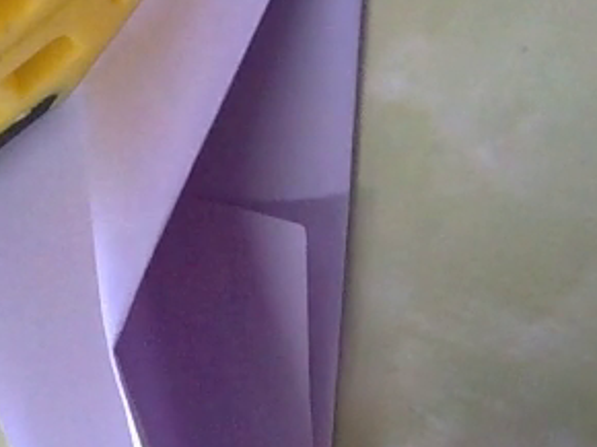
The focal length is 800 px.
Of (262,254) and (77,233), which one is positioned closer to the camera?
(262,254)

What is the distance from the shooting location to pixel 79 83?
0.109 meters

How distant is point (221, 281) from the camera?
9.3 centimetres

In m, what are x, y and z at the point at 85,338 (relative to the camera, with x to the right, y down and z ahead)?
(-0.032, 0.017, 0.115)

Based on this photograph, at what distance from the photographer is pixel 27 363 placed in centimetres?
12.6

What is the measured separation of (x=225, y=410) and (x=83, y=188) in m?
0.039

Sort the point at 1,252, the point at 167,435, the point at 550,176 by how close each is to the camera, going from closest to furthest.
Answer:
the point at 550,176 → the point at 167,435 → the point at 1,252

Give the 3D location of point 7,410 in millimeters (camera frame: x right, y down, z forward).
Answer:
(-51, 33, 133)

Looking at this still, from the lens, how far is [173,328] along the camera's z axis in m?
0.099

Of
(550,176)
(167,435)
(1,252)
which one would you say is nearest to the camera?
(550,176)

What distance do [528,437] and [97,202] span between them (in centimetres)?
6.4

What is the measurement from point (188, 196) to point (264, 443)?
0.100 feet

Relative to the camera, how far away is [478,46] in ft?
0.243

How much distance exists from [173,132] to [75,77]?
2.0cm

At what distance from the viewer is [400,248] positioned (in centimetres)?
8.0

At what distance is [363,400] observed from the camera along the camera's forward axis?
0.083m

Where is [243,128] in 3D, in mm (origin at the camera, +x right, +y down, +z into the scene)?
(-6, -10, 90)

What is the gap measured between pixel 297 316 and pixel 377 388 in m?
0.011

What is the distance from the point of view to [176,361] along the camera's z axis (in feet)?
0.325

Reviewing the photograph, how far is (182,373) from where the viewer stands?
0.098m

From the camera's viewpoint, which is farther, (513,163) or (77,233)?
(77,233)

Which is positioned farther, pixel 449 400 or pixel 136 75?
pixel 136 75

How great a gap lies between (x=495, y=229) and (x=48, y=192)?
0.070 meters
